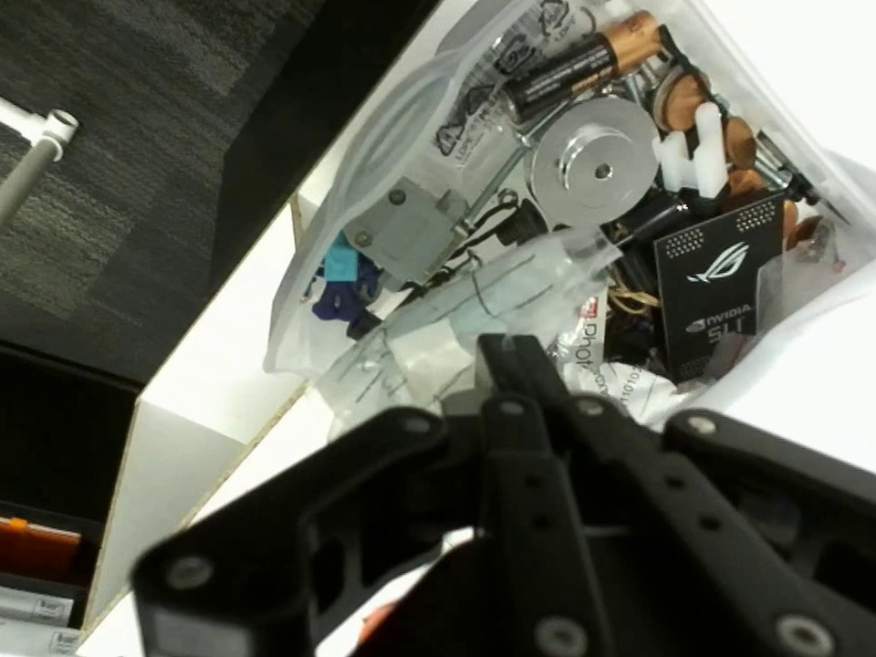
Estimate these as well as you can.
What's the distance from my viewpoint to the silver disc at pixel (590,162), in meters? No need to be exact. Somewhere near 0.22 meters.
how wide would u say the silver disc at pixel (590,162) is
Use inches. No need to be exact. Roughly 2 inches.
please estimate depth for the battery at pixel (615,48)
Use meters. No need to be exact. Depth: 0.21 meters.
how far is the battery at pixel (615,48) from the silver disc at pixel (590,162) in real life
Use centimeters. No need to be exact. Best guess: 3 centimeters.
